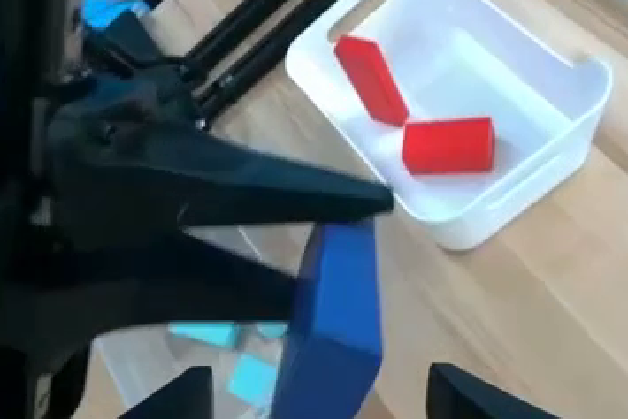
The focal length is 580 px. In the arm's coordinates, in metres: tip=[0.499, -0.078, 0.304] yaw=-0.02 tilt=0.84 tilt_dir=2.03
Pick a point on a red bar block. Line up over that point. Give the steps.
Red bar block: at (448, 145)
Where the gripper would land: (347, 396)
Offset right in the image ≈ -0.008 m (as if seen from straight overhead; perspective puts the point's pixel right of the landing spot)
Offset up in the image ≈ 0.221 m
Image right, in the arm's axes = (cos(yaw), sin(yaw)) = (cos(-0.02), sin(-0.02)) = (1.000, -0.020)
Image up, in the arm's axes = (-sin(yaw), cos(yaw)) = (0.020, 1.000)
Move = offset right × image right + offset up × image up = -0.008 × (1.000, -0.020) + 0.221 × (0.020, 1.000) = (-0.004, 0.221) m
Goal = tip + move = (0.499, -0.078) + (-0.004, 0.221) = (0.495, 0.143) m
Distance to move = √((-0.004)² + 0.221²) = 0.221 m
Lined up already (within 0.02 m)? 0.221 ≥ 0.02, so no
